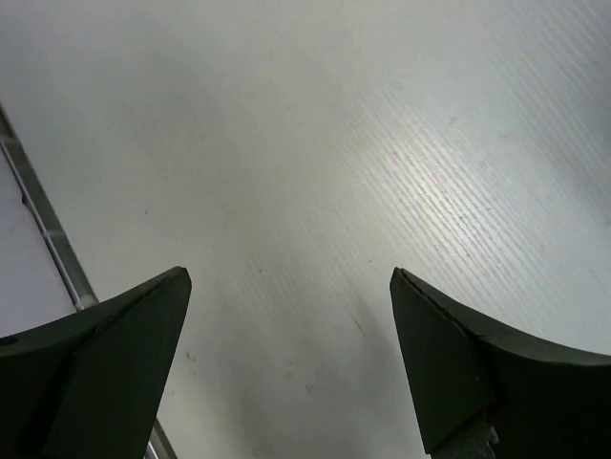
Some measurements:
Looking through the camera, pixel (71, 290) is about 28.1 cm away.
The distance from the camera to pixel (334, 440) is 23.4 cm.
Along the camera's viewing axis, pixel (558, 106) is 22.4 cm out.
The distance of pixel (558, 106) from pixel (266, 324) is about 22.7 cm.
